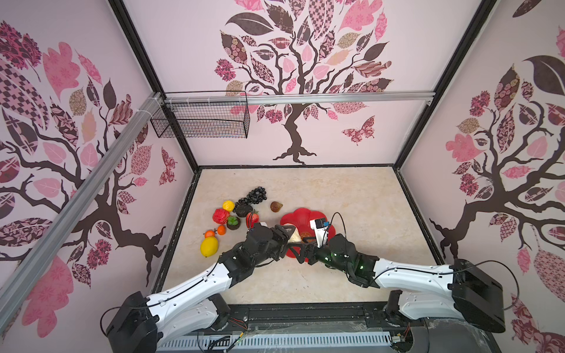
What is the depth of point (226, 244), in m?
0.939
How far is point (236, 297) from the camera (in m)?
0.804
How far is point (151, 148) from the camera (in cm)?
88.5
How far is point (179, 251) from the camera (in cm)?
92.3
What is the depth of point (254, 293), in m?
0.811
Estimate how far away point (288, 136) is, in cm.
114.0
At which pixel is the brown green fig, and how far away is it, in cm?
(275, 206), 101.6 cm
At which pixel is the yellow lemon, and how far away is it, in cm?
(209, 245), 88.8 cm
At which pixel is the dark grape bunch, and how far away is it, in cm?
(258, 195), 105.8 cm
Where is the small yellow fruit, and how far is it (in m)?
(228, 205), 1.011 m
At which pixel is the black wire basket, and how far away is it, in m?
(174, 120), 1.002 m
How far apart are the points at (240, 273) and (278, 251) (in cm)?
16.5
